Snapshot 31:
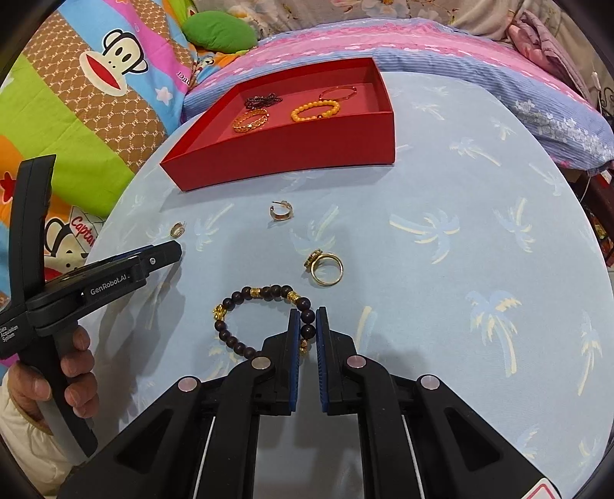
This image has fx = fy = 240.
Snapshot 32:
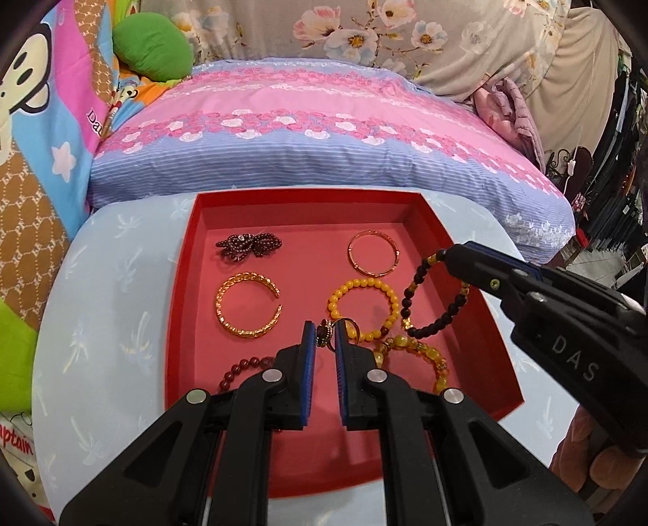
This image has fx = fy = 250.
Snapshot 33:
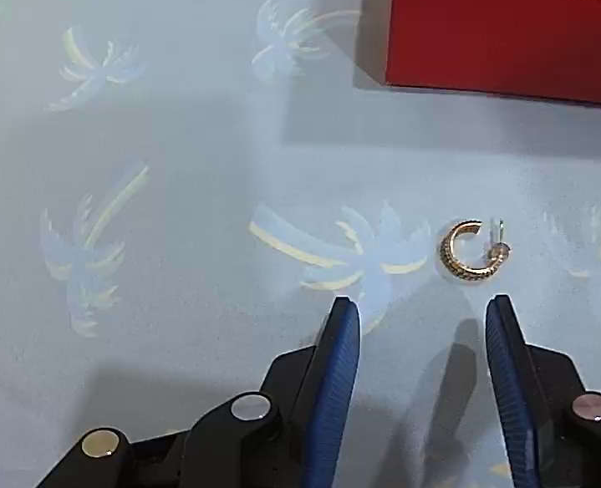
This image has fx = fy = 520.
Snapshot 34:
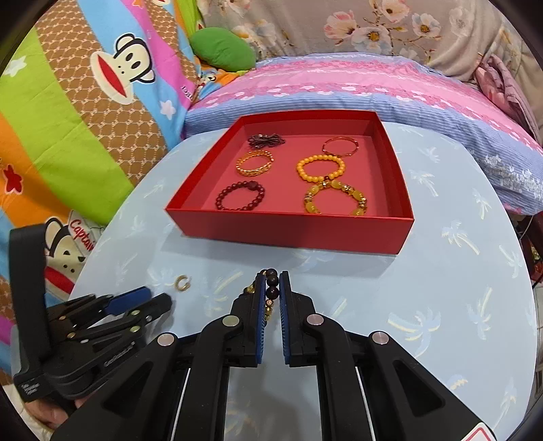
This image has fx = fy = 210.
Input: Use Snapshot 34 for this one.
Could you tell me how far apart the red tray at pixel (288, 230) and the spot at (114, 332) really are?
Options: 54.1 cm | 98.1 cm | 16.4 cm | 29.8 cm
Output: 16.4 cm
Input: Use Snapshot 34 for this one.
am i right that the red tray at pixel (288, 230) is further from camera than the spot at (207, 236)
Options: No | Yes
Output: No
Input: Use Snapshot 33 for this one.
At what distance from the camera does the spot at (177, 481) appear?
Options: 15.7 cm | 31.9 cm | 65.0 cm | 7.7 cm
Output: 7.7 cm
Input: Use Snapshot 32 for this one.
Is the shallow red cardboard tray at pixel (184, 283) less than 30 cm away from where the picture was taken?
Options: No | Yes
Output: Yes
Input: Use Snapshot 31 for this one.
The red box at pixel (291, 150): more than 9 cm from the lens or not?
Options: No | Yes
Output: Yes
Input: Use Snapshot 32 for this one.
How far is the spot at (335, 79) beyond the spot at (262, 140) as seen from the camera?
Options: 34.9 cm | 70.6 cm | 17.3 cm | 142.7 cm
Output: 34.9 cm
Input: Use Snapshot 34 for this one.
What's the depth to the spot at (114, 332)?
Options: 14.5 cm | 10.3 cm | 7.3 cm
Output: 10.3 cm
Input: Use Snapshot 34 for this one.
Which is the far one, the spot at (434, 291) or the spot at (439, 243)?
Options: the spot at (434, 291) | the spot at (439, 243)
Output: the spot at (439, 243)
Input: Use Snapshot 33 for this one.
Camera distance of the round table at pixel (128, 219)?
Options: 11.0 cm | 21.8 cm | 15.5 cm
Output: 15.5 cm
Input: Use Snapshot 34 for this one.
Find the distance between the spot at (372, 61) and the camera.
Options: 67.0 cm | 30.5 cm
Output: 67.0 cm
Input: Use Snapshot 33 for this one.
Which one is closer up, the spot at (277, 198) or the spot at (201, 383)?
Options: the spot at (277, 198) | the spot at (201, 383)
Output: the spot at (201, 383)
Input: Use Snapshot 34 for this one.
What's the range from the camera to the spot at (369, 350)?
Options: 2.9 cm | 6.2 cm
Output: 6.2 cm
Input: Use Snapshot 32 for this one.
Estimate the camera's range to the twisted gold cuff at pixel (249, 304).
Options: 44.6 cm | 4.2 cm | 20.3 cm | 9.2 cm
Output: 20.3 cm
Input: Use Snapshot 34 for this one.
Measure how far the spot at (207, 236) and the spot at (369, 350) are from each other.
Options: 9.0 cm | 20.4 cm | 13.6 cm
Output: 20.4 cm
